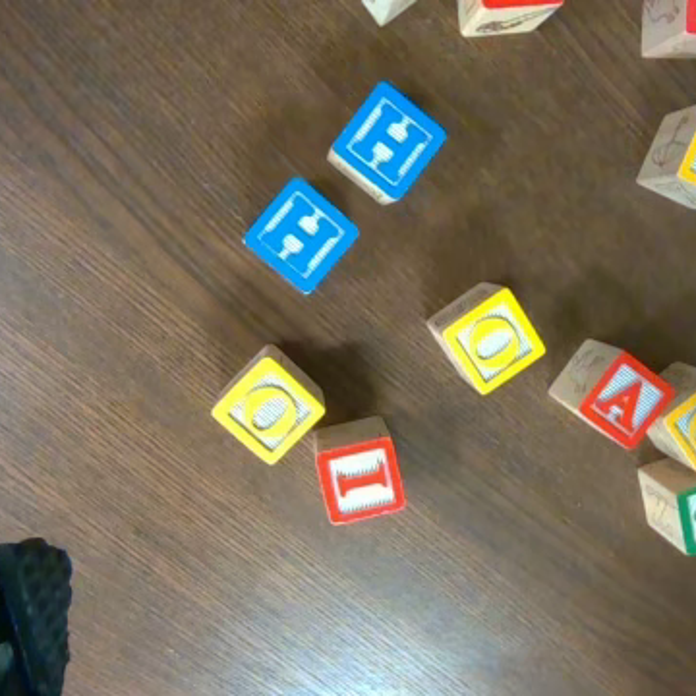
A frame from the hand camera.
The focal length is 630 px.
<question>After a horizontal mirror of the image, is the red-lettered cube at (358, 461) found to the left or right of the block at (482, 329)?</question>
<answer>Right</answer>
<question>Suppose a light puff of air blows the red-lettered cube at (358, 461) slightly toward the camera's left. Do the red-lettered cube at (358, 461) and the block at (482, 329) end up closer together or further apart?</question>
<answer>Further apart</answer>
